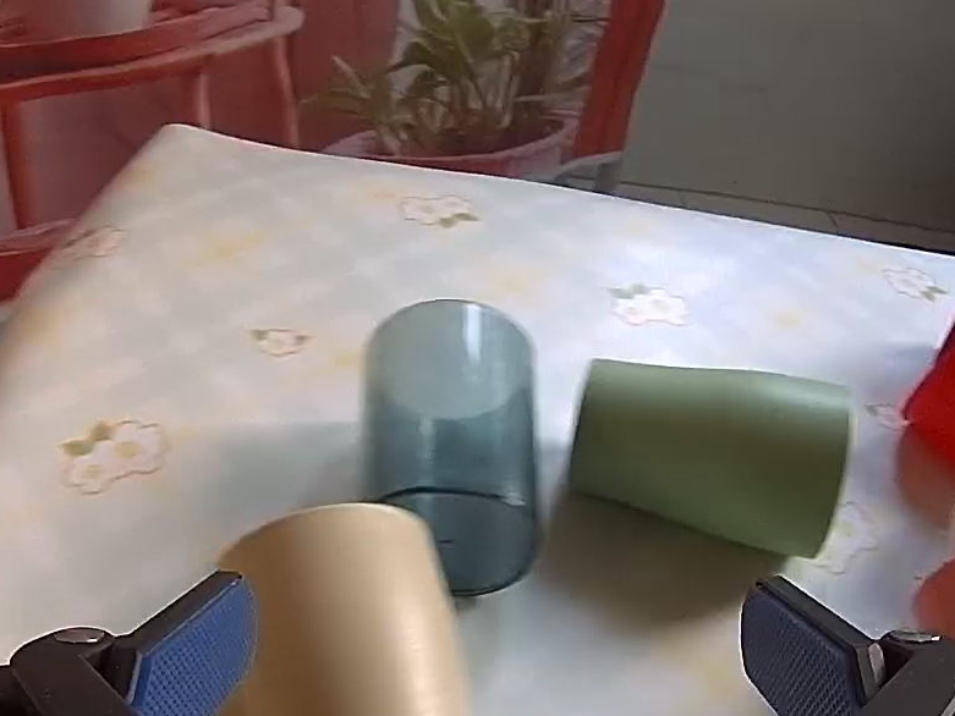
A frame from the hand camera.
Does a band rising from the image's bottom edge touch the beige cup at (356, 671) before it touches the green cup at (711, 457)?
yes
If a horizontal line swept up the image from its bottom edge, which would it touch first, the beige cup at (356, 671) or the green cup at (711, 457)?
the beige cup
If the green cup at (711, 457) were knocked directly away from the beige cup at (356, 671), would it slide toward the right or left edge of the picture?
right
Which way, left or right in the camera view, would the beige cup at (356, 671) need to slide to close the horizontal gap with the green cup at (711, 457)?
right
